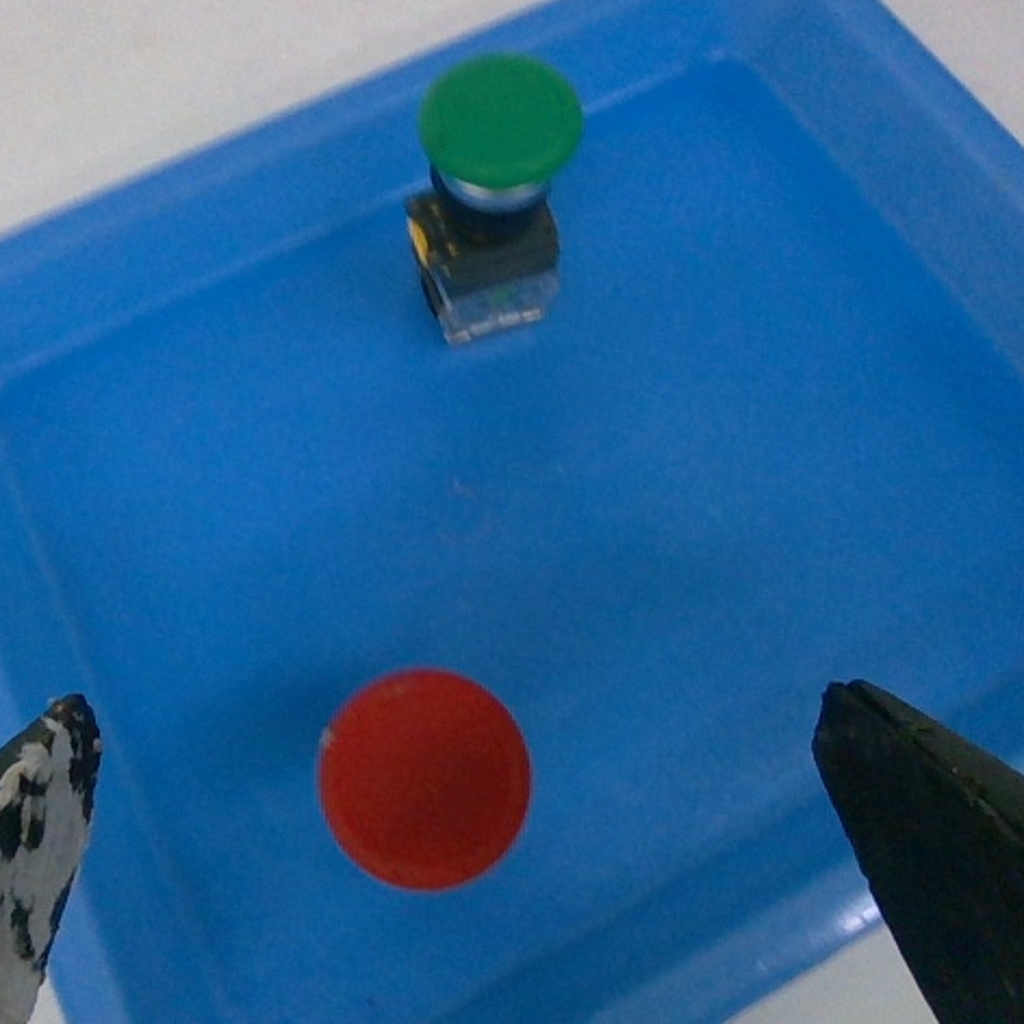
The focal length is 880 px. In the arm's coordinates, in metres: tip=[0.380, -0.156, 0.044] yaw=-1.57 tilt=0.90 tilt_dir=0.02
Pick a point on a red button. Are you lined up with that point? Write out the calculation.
Red button: pixel (426, 779)
Going straight down, the gripper lands at: (452, 769)
Offset right in the picture ≈ -0.005 m
Offset up in the picture ≈ -0.002 m
Picture right, in the arm's axes = (cos(yaw), sin(yaw)) = (cos(-1.57), sin(-1.57)) = (0.001, -1.000)
Picture up, in the arm's axes = (-sin(yaw), cos(yaw)) = (1.000, 0.001)
Move = offset right × picture right + offset up × picture up = -0.005 × (0.001, -1.000) + (-0.002) × (1.000, 0.001) = (-0.002, 0.005) m
Target = tip + move = (0.380, -0.156) + (-0.002, 0.005) = (0.378, -0.151) m
Distance to move = √((-0.002)² + 0.005²) = 0.005 m
Lined up (within 0.02 m)? 0.005 < 0.02, so yes
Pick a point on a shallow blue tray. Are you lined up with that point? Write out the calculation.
Shallow blue tray: pixel (218, 482)
Going straight down, the gripper lands at: (452, 769)
Offset right in the picture ≈ -0.064 m
Offset up in the picture ≈ 0.091 m
Picture right, in the arm's axes = (cos(yaw), sin(yaw)) = (cos(-1.57), sin(-1.57)) = (0.001, -1.000)
Picture up, in the arm's axes = (-sin(yaw), cos(yaw)) = (1.000, 0.001)
Move = offset right × picture right + offset up × picture up = -0.064 × (0.001, -1.000) + 0.091 × (1.000, 0.001) = (0.091, 0.064) m
Target = tip + move = (0.380, -0.156) + (0.091, 0.064) = (0.471, -0.092) m
Distance to move = √(0.091² + 0.064²) = 0.111 m
Lined up (within 0.02 m)? 0.111 ≥ 0.02, so no
